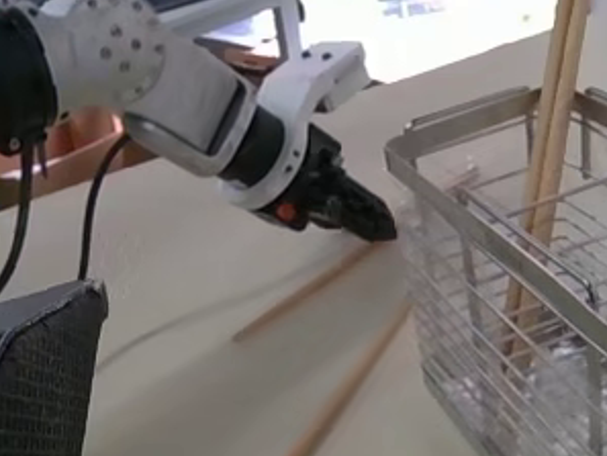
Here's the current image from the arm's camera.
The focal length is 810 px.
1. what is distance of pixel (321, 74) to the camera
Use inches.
19.6
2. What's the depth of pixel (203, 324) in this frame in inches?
20.0
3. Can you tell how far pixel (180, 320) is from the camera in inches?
20.4
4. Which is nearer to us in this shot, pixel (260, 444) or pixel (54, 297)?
pixel (54, 297)
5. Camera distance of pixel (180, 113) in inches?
17.2
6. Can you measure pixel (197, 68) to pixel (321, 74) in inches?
3.6
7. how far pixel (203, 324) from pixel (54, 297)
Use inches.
16.7
